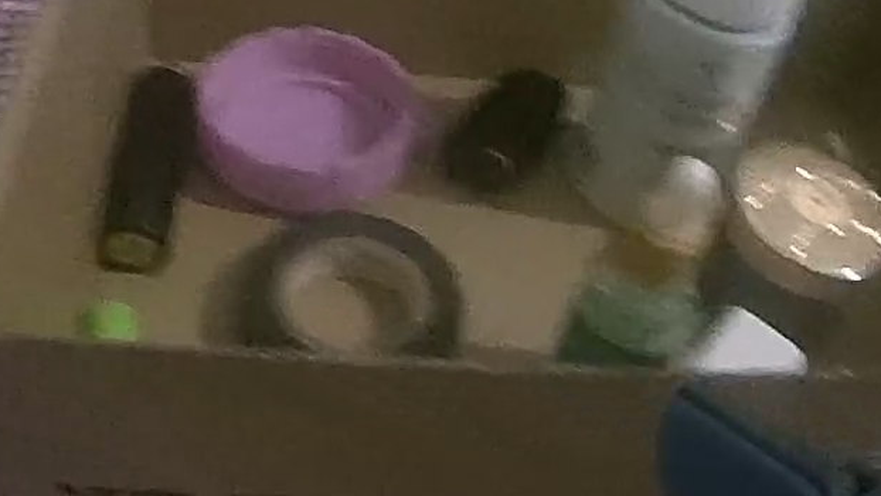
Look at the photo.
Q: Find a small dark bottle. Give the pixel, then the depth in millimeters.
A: (500, 122), 387mm
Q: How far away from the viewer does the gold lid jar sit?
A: 327mm
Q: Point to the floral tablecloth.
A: not in this picture
